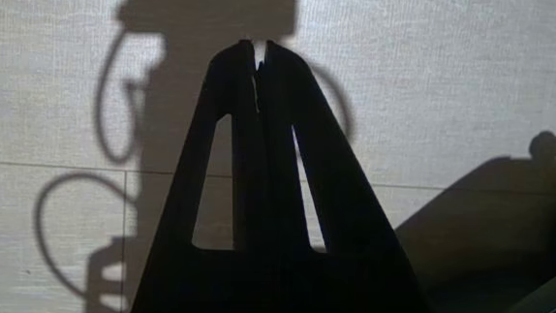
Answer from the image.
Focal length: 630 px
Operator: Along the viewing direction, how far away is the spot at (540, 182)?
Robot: Approximately 0.561 metres.
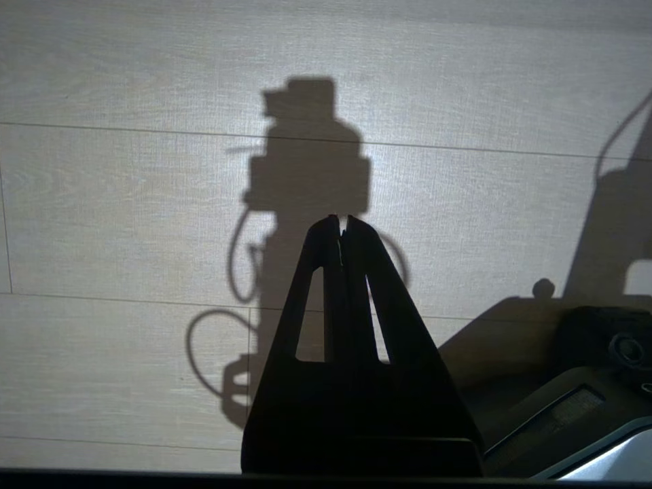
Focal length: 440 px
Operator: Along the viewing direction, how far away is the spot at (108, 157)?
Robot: Approximately 0.476 metres.
